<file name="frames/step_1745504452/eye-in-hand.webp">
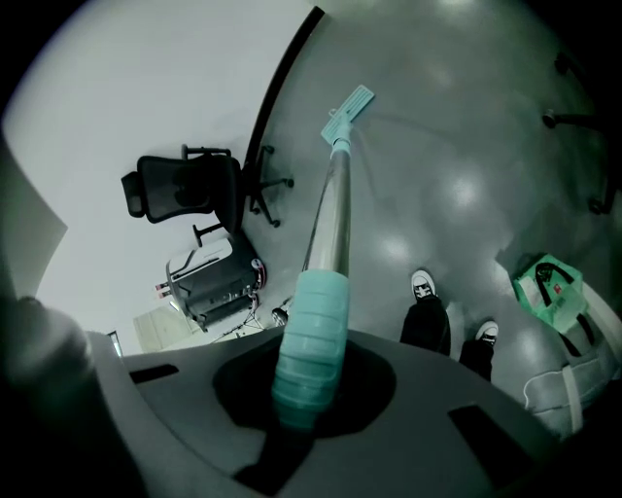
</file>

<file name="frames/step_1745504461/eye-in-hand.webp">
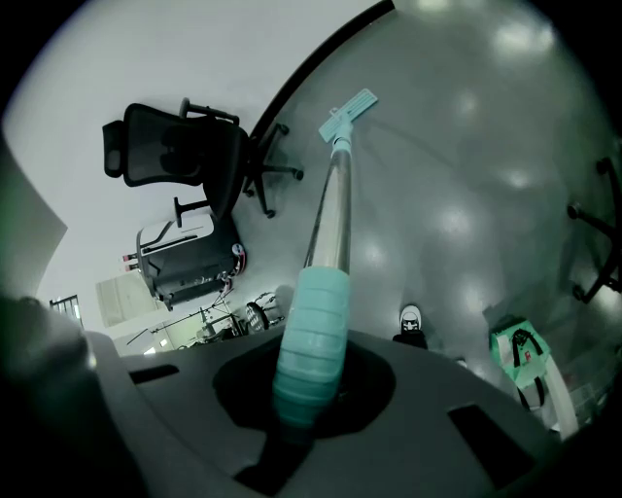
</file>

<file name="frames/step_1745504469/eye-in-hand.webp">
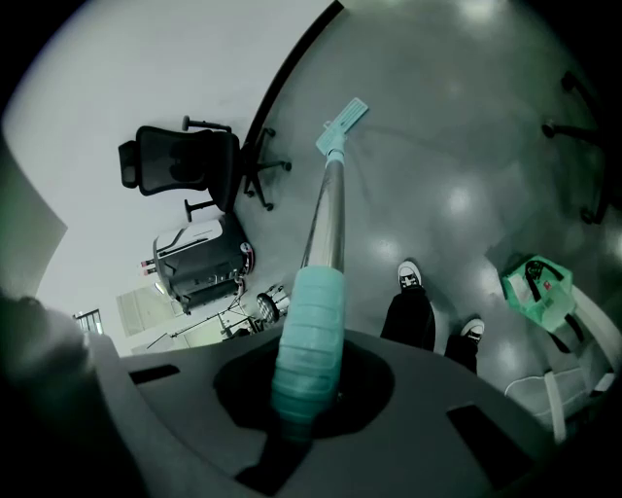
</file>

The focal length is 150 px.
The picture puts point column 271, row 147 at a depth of 41 in.
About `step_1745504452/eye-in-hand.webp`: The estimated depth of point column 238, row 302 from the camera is 87 in.
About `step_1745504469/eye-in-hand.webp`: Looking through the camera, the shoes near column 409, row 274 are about 23 in away.
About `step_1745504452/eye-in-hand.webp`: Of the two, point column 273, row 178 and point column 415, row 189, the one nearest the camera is point column 415, row 189.
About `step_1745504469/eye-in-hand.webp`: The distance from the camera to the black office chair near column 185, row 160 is 31 in.
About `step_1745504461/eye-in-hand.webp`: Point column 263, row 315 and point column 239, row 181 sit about 44 in from each other.
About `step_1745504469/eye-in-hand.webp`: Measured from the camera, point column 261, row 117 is 38 in away.
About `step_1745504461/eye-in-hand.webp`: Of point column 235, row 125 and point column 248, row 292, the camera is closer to point column 235, row 125.
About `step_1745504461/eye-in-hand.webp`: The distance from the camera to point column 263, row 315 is 49 in.
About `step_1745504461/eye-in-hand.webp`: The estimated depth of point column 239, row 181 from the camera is 26 in.
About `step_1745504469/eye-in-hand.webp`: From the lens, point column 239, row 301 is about 99 in away.
